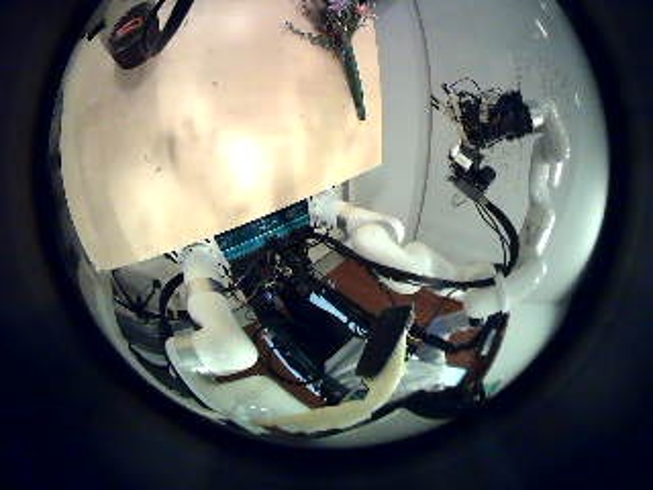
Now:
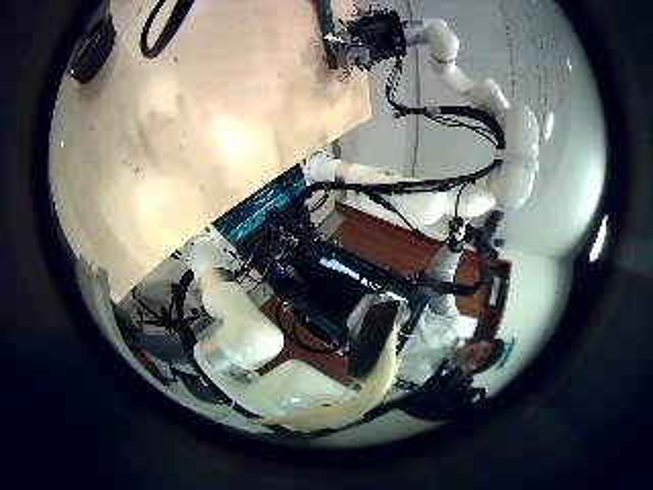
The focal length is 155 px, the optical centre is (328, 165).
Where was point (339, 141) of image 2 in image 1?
[349, 183]
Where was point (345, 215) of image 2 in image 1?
[344, 257]
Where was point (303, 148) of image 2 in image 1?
[312, 185]
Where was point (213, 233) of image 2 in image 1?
[211, 245]
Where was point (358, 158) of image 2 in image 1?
[364, 200]
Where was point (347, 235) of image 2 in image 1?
[342, 278]
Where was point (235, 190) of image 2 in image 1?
[242, 212]
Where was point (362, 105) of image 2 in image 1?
[373, 151]
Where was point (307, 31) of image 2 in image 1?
[331, 79]
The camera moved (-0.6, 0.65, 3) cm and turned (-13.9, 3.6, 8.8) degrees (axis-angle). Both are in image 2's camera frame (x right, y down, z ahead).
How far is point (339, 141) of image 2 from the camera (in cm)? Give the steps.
Match in image 1: (349, 183)
Lens distortion: small
Corrected for the turn = (349, 183) rotated by (13.9, -3.6, -8.8) degrees = (339, 143)
Disparity in y = 143 - 141 = 2 px, too small to triangulate
Depth ~ 160.4 cm
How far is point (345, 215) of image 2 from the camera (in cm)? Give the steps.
Match in image 1: (344, 257)
Lens distortion: too large to triangulate
Depth ~ 187.6 cm
